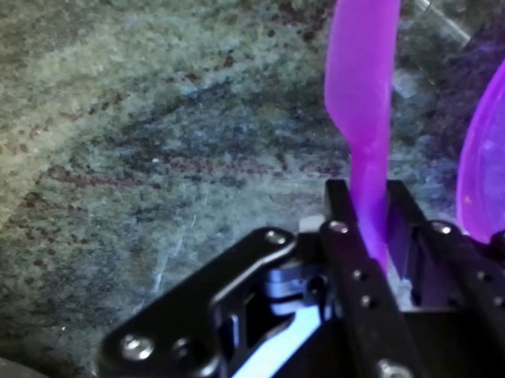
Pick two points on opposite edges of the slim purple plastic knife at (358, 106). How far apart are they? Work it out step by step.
Physical size ≈ 2.3 cm
Edge pixels: (325, 104), (390, 108)
Size in pixels = √((390 − 325)² + (108 − 104)²) = 65 px
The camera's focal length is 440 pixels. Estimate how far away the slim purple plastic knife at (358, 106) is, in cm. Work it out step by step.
Distance from the camera = focal length × physical size / size in pixels = 440 × 2.3 / 65 = 15.6 cm
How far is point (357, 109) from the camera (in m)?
0.158
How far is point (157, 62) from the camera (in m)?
0.187
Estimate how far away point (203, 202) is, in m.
0.207
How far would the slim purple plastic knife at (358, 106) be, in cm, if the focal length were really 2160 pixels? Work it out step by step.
Distance from the camera = focal length × physical size / size in pixels = 2160 × 2.3 / 65 = 76.4 cm
